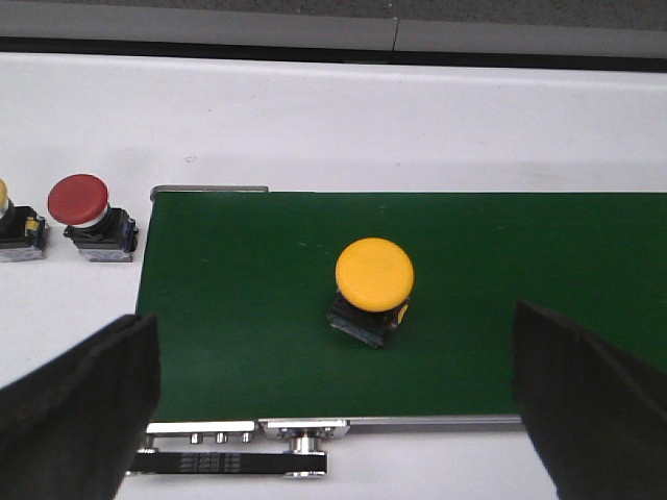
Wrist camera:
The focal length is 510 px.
estimated depth of the spot at pixel (335, 216): 34.3 cm.
d(the spot at pixel (510, 346), the spot at pixel (16, 431)): 29.0 cm.
less depth (the spot at pixel (510, 346) vs the spot at pixel (249, 46)): The spot at pixel (510, 346).
further back: the spot at pixel (345, 292) or the spot at pixel (16, 431): The spot at pixel (345, 292).
the spot at pixel (178, 357) camera distance: 29.7 cm.
